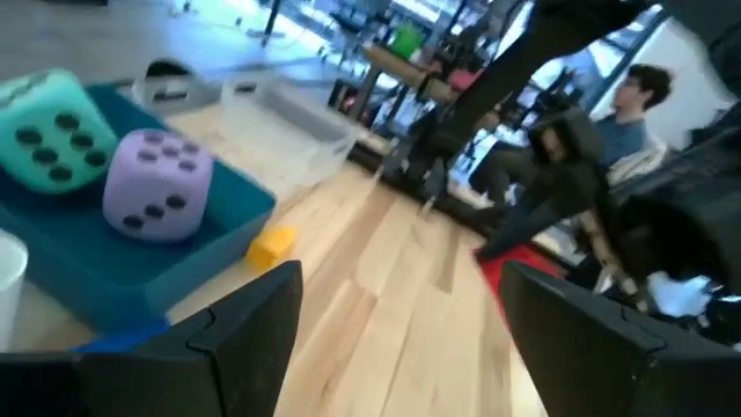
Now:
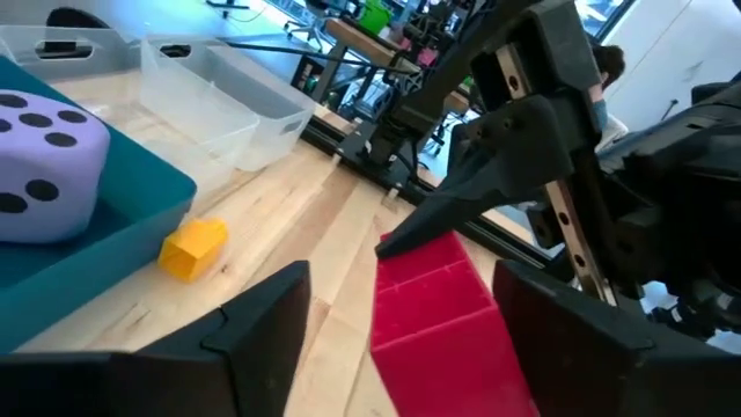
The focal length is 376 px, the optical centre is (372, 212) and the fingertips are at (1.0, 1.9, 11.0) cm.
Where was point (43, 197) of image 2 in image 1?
[175, 207]
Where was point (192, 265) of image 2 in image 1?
[271, 262]
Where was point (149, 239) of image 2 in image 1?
[243, 240]
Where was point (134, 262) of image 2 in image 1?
[231, 257]
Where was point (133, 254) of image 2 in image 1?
[232, 251]
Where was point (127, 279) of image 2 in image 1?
[227, 270]
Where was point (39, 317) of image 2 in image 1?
[178, 292]
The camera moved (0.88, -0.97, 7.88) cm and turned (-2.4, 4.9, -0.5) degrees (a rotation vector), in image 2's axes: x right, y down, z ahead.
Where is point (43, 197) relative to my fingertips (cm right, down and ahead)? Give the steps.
Same point in image 1: (175, 207)
Lens distortion: small
Without the rotation = (175, 207) rotated by (2.4, -4.9, 0.5) degrees = (132, 189)
Shift in x = 132 - 43 = 89 px
Pixels from centre = 132 - 372 = -240 px
Depth = (focal length * move right - pixels from centre * move ahead) / shift = (376 * 0.88 - (-240) * 7.88) / 89 = (330.88 - (-1891.2)) / 89 = 2222.08 / 89 = 25.0 cm
Right of the camera: about -22.2 cm
Down from the camera: about -1.0 cm
Offset = (right, down, depth) - fingertips = (-22.2, -1.0, 25.0) - (1.0, 1.9, 11.0) = (-23.2, -2.9, 14.0) cm
Would closing now pinch that exact spot? no
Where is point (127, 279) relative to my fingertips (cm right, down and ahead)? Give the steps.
Same point in image 1: (227, 270)
Lens distortion: small
Without the rotation = (227, 270) rotated by (2.4, -4.9, 0.5) degrees = (189, 254)
Shift in x = 189 - 127 = 62 px
Pixels from centre = 189 - 372 = -183 px
Depth = (focal length * move right - pixels from centre * move ahead) / shift = (376 * 0.88 - (-183) * 7.88) / 62 = (330.88 - (-1442.04)) / 62 = 1772.92 / 62 = 28.6 cm
Right of the camera: about -18.9 cm
Down from the camera: about 5.2 cm
Offset = (right, down, depth) - fingertips = (-18.9, 5.2, 28.6) - (1.0, 1.9, 11.0) = (-19.9, 3.3, 17.6) cm
Would closing now pinch that exact spot? no
